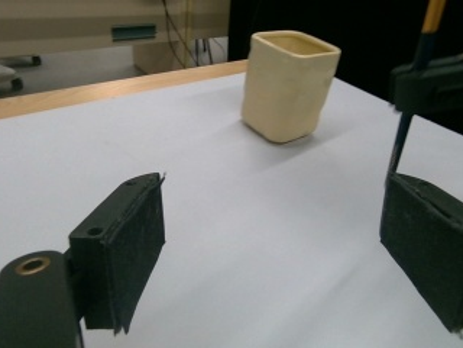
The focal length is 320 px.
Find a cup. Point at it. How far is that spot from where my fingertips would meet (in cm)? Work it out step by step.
Where the fingertips would meet: at (267, 195), depth ≈ 11.4 cm
Cup: at (292, 64), depth ≈ 31.5 cm
Ahead = object depth - fingertip depth = 31.5 - 11.4 = 20.1 cm
Right of the fingertips ≈ 4.3 cm
Down from the fingertips ≈ -11.7 cm
Straight-line distance = √(ahead² + right² + down²) = √(20.1² + 4.3² + (-11.7)²) = 23.7 cm
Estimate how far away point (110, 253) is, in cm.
6.5
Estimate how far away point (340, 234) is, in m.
0.278
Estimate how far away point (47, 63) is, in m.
1.881
